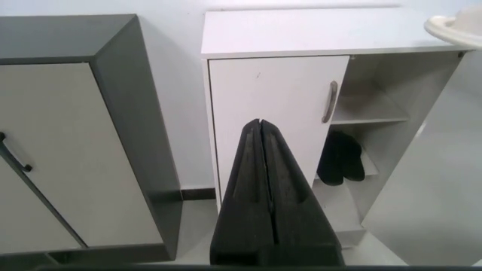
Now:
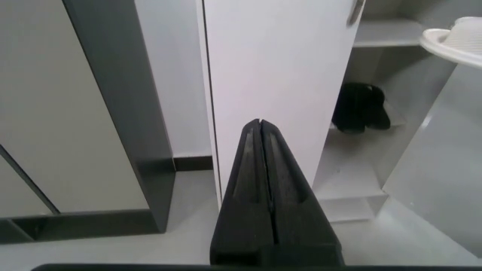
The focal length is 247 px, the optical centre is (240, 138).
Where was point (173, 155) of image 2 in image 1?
[181, 187]
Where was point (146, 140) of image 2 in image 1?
[161, 186]
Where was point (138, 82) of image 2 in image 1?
[155, 140]
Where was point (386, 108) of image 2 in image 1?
[363, 160]
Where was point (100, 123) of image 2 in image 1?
[128, 185]
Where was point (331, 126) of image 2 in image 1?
[316, 177]
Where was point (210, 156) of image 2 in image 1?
[213, 188]
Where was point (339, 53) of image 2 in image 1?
[318, 137]
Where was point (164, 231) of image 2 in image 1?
[174, 258]
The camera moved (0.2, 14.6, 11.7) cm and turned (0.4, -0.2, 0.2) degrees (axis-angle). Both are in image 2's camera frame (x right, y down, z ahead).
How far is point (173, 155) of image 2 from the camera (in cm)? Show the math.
In image 1: (181, 187)
Lens distortion: small
With the camera's turn undone = (181, 187) rotated by (-0.4, 0.2, -0.2) degrees = (182, 189)
Disparity in y = 189 - 155 = 34 px
Pixels from centre = 189 - 138 = 51 px
Depth = (focal length * move down - pixels from centre * move ahead) / disparity = (247 * 14.6 - 51 * 11.7) / 34 = (3606.2 - 596.7) / 34 = 3009.5 / 34 = 88.5 cm
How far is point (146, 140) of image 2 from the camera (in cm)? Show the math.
In image 1: (161, 186)
Lens distortion: small
With the camera's turn undone = (161, 186) rotated by (-0.4, 0.2, -0.2) degrees = (162, 188)
Disparity in y = 188 - 140 = 48 px
Pixels from centre = 188 - 138 = 50 px
Depth = (focal length * move down - pixels from centre * move ahead) / disparity = (247 * 14.6 - 50 * 11.7) / 48 = (3606.2 - 585) / 48 = 3021.2 / 48 = 62.9 cm
